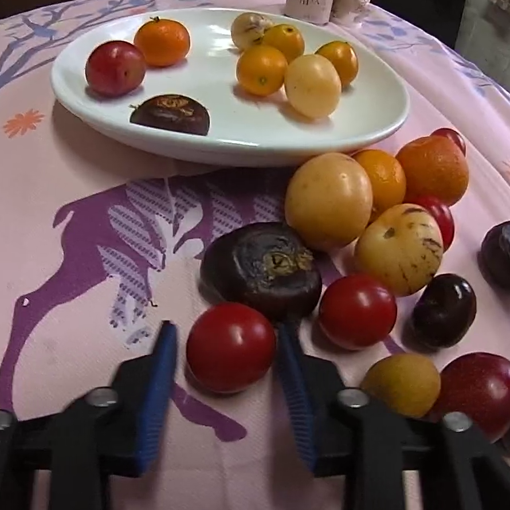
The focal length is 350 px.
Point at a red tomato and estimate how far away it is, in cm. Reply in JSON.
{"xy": [230, 346], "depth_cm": 10.8}
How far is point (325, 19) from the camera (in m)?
0.405
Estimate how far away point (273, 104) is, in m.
0.227
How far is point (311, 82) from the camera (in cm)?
19.4
